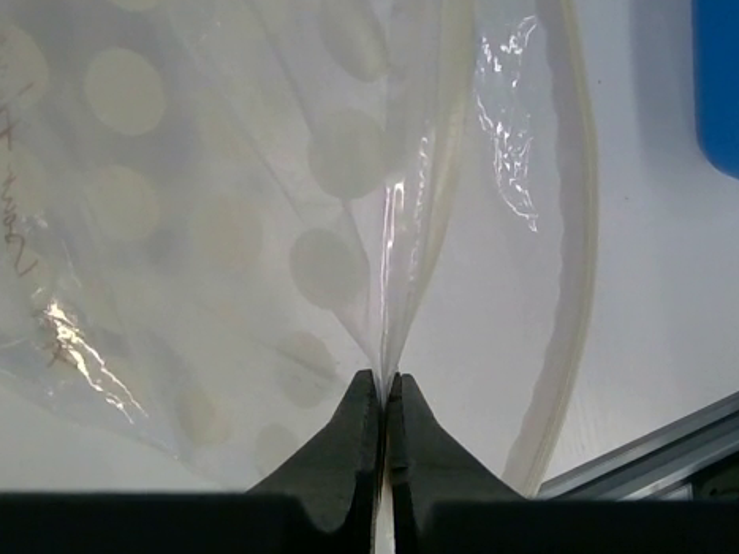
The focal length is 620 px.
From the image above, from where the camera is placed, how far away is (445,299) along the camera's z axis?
33.3cm

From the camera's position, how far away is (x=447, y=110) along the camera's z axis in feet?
1.018

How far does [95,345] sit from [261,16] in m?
0.169

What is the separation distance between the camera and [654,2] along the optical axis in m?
0.313

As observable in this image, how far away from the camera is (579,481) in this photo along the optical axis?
15.83 inches

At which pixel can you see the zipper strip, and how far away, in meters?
[591, 223], 0.343 meters

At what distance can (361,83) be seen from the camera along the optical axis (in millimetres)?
297

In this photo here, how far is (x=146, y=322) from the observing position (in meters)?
0.298

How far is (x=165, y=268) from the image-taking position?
0.969 feet

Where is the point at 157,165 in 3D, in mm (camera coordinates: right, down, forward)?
(-95, -50, 285)

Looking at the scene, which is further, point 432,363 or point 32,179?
point 432,363

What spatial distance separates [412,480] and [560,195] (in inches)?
10.97

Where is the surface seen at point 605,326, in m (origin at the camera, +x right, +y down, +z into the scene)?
(0.144, 0.030, 0.368)

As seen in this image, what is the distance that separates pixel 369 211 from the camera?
31.9 cm

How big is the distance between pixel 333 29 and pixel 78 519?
283 millimetres

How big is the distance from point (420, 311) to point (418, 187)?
6.5 centimetres

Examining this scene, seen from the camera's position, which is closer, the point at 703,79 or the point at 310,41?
the point at 310,41

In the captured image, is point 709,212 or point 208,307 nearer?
point 208,307

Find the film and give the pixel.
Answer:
(393, 239)
